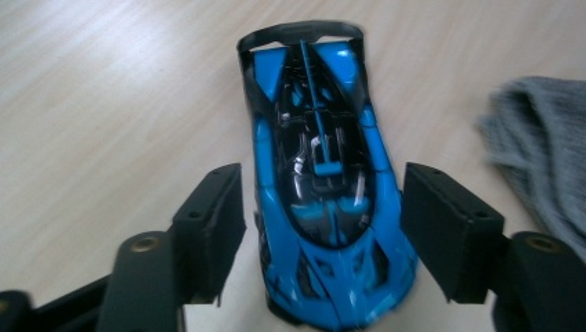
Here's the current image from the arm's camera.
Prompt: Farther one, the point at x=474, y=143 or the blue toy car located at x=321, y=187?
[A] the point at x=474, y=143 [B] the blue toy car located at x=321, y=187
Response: [A] the point at x=474, y=143

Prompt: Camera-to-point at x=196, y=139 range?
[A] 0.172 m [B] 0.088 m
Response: [A] 0.172 m

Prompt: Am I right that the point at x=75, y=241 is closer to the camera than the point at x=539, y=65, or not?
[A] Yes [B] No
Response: [A] Yes

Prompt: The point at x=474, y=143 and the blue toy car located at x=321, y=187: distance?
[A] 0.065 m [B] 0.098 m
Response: [B] 0.098 m

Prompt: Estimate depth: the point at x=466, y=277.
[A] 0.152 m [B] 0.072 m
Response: [B] 0.072 m

